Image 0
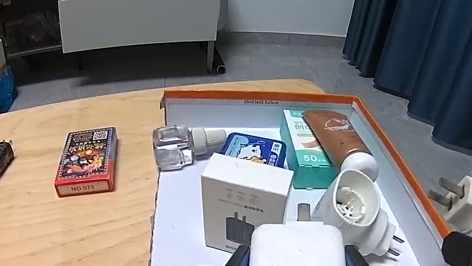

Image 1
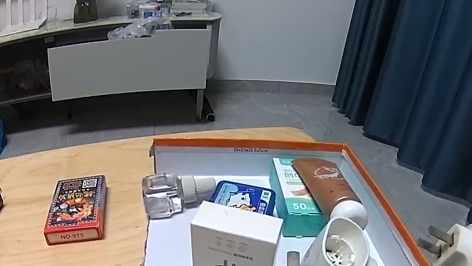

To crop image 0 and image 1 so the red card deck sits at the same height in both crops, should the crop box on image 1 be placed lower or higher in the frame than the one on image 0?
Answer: Lower.
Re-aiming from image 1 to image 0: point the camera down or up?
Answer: Down.
